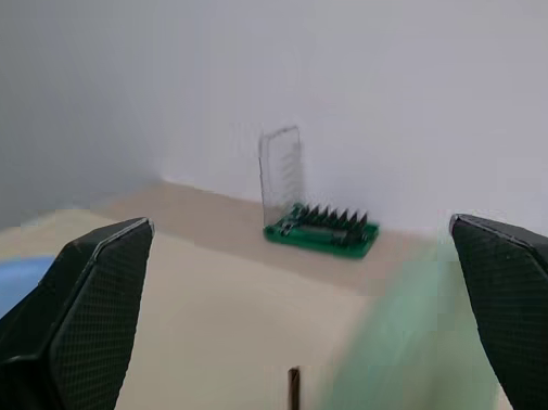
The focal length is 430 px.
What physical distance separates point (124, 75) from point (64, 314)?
2.797 ft

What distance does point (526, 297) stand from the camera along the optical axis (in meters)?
0.074

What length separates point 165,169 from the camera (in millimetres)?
856

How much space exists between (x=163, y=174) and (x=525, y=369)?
83.9 cm

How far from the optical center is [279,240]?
630 mm

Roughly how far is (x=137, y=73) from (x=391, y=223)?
0.541m

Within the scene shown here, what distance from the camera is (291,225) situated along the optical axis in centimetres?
65.4

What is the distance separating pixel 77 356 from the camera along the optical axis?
0.205 feet

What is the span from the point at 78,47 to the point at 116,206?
35.5 cm

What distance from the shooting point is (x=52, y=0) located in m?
0.848

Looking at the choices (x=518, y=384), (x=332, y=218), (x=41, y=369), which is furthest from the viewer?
(x=332, y=218)

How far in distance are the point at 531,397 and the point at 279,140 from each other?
616 mm

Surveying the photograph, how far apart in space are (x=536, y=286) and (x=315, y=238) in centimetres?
54.7

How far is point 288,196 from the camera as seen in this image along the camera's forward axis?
71.7cm

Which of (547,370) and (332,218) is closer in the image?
(547,370)

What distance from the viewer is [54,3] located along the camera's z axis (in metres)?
0.848

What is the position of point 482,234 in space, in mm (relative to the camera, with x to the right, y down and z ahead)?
(43, 6, 90)

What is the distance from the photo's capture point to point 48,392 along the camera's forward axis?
0.057 metres

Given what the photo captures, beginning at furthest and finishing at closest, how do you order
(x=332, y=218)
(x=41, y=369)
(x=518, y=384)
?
(x=332, y=218)
(x=518, y=384)
(x=41, y=369)

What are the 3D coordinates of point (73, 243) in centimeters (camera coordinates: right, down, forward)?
(-3.6, 0.7, 7.7)

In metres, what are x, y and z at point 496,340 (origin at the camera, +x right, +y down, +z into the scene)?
(0.043, 0.026, 0.083)

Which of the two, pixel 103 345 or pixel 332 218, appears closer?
pixel 103 345

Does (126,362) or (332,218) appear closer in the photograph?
(126,362)
